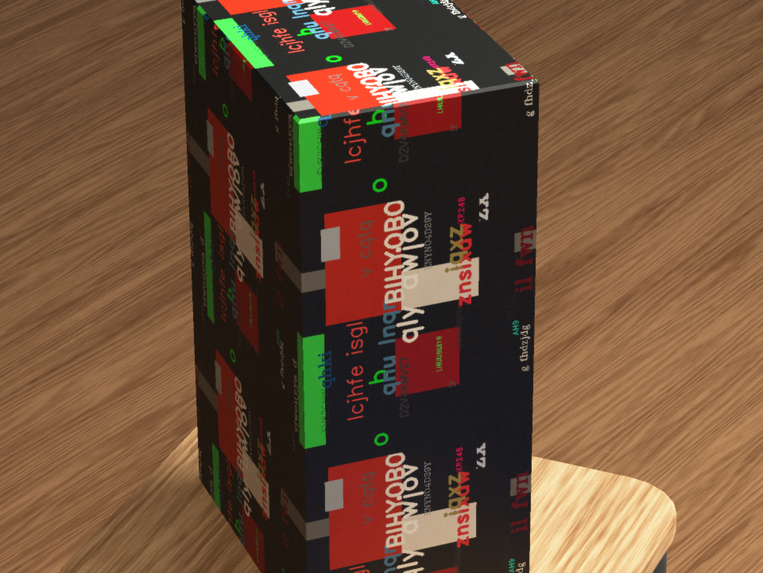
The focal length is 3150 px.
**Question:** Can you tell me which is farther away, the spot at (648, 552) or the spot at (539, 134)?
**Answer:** the spot at (539, 134)

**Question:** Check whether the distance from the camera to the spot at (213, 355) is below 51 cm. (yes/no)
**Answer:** no

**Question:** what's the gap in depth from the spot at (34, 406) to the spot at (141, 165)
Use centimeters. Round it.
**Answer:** around 22 cm

